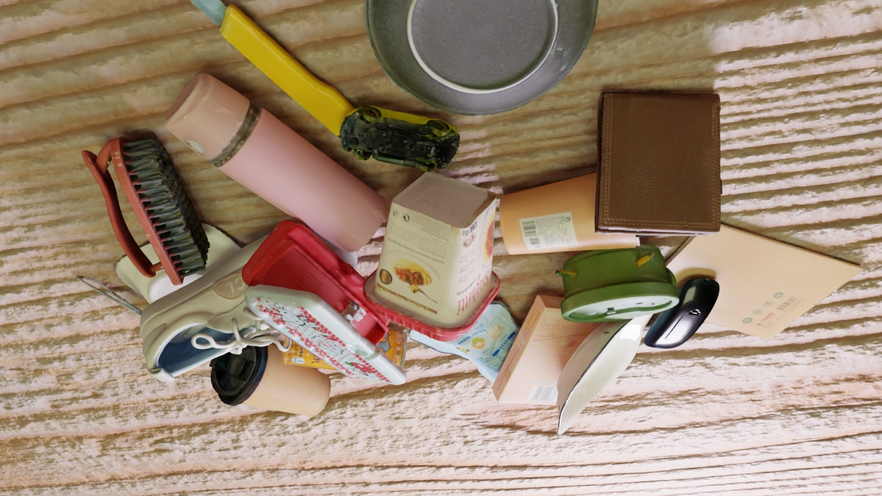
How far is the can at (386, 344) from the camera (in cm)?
77.6
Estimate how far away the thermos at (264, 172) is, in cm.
56.9
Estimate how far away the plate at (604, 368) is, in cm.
75.3
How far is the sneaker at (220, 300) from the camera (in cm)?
64.8
